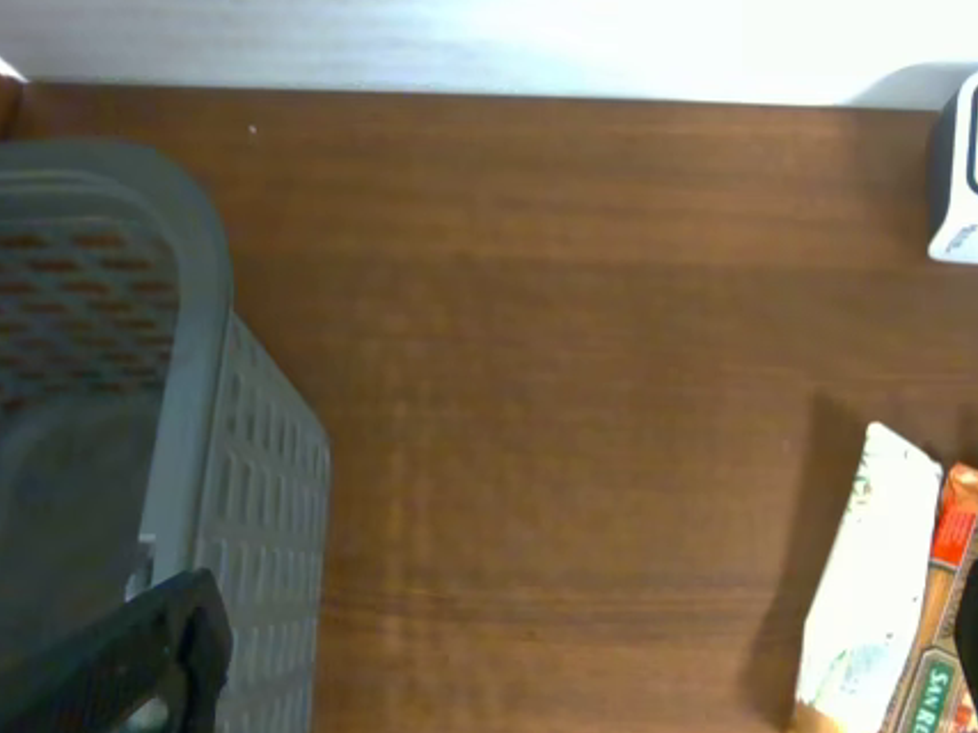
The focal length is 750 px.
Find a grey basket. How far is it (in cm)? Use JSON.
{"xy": [99, 454], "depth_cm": 52.3}
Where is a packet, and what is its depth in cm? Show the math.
Position in the image: (862, 617)
Edge pixels: (820, 581), (919, 612)
Apparent span = √((919 − 820)² + (612 − 581)²) = 104 px
Actual span ≈ 6.2 cm
Depth = focal length × actual span / apparent span = 750 × 6.2 / 104 = 44.7 cm
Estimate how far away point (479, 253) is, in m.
0.591
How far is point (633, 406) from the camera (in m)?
0.551
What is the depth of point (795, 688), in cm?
47.1
